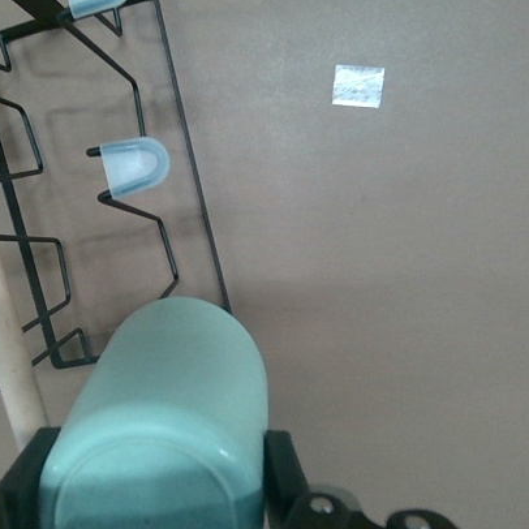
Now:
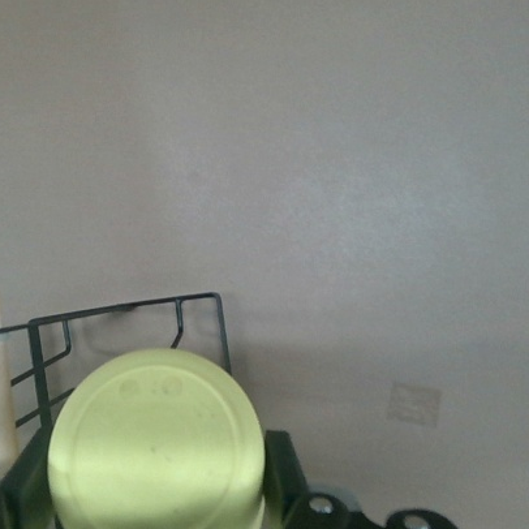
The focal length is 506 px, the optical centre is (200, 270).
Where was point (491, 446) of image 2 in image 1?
[431, 120]
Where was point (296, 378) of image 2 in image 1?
[240, 75]
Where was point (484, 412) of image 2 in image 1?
[423, 87]
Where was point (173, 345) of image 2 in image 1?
[115, 55]
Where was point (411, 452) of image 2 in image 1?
[354, 136]
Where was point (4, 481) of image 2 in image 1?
on the gripper
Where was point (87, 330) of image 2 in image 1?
[27, 52]
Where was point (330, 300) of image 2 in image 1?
out of view
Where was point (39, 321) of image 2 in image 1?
out of view
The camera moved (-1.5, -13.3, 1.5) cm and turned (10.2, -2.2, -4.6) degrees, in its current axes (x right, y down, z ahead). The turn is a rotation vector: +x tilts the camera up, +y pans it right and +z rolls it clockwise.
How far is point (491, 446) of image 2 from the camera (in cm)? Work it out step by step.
Match in image 1: (431, 120)
Lens distortion: small
Without the rotation = (431, 120) rotated by (-10.2, 2.2, 4.6) degrees = (454, 231)
Parallax in y = 231 - 446 = -215 px
Pixels from centre = 231 - 270 = -39 px
Depth = (focal length * move down - pixels from centre * move ahead) / parallax = (506 * (-13.3) - (-39) * 1.5) / (-215) = (-6729.8 - (-58.5)) / (-215) = -6671.3 / (-215) = 31.0 cm
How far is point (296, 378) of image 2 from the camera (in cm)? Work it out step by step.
Match in image 1: (240, 75)
Lens distortion: small
Without the rotation = (240, 75) rotated by (-10.2, 2.2, 4.6) degrees = (269, 176)
Parallax in y = 176 - 378 = -202 px
Pixels from centre = 176 - 270 = -94 px
Depth = (focal length * move down - pixels from centre * move ahead) / parallax = (506 * (-13.3) - (-94) * 1.5) / (-202) = (-6729.8 - (-141)) / (-202) = -6588.8 / (-202) = 32.6 cm
